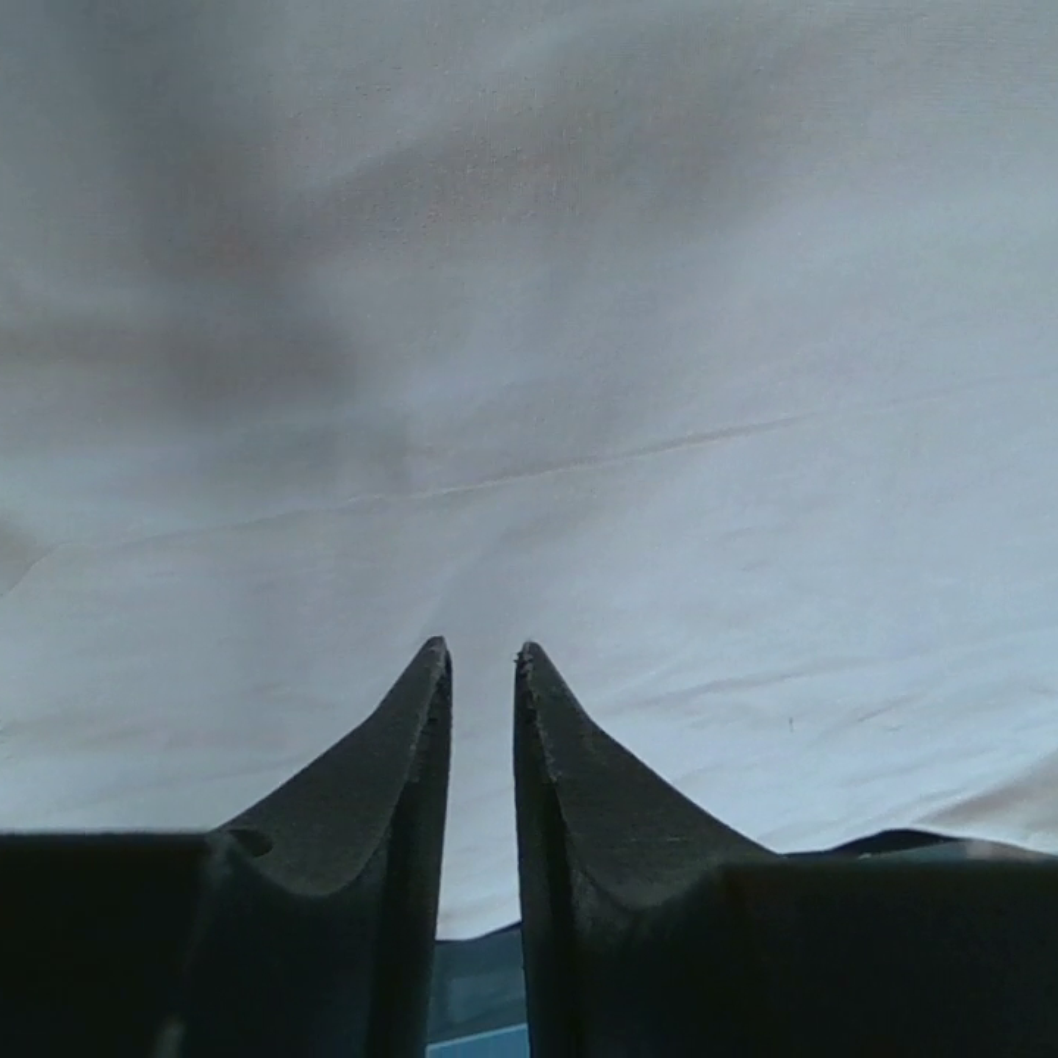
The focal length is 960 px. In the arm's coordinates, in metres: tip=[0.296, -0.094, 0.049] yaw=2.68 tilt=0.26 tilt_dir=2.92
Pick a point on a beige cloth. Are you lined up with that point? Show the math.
Beige cloth: pixel (156, 350)
Spot straight below the gripper: (428, 483)
Error right in the image ≈ -0.040 m
Error up in the image ≈ 0.037 m
Image right, in the arm's axes = (cos(yaw), sin(yaw)) = (cos(2.68), sin(2.68)) = (-0.895, 0.445)
Image up, in the arm's axes = (-sin(yaw), cos(yaw)) = (-0.445, -0.895)
Move = error right × image right + error up × image up = -0.040 × (-0.895, 0.445) + 0.037 × (-0.445, -0.895) = (0.019, -0.051) m
Goal = tip + move = (0.296, -0.094) + (0.019, -0.051) = (0.315, -0.145) m
Length of the move = √(0.019² + (-0.051)²) = 0.054 m
Lined up (within 0.02 m)? 0.054 ≥ 0.02, so no
